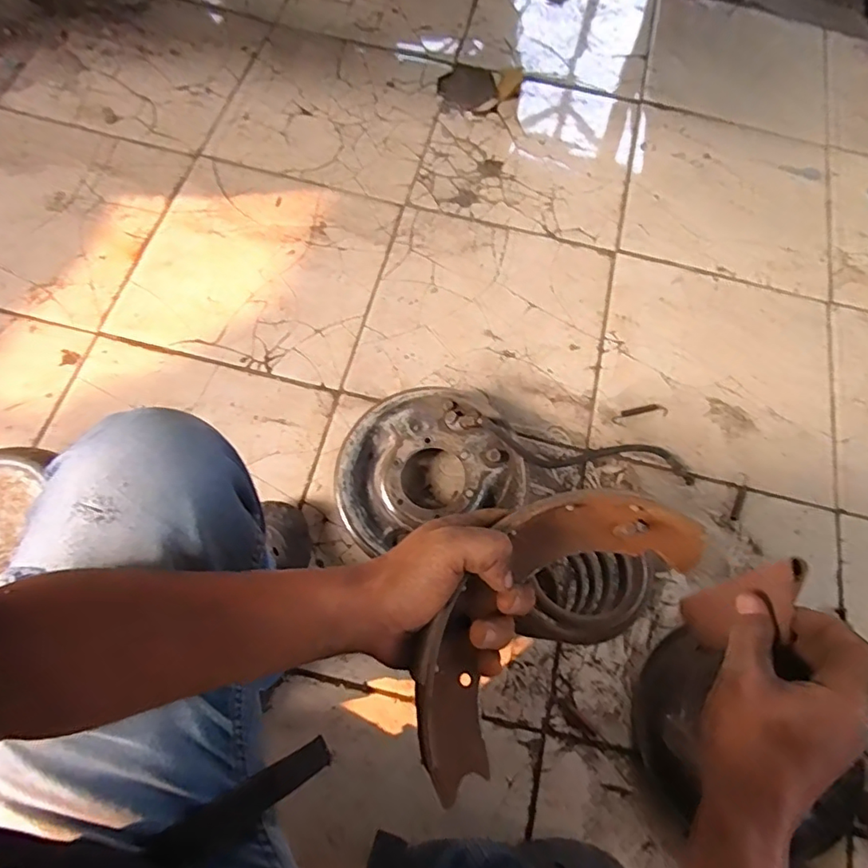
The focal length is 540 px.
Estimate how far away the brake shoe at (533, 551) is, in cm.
32.5
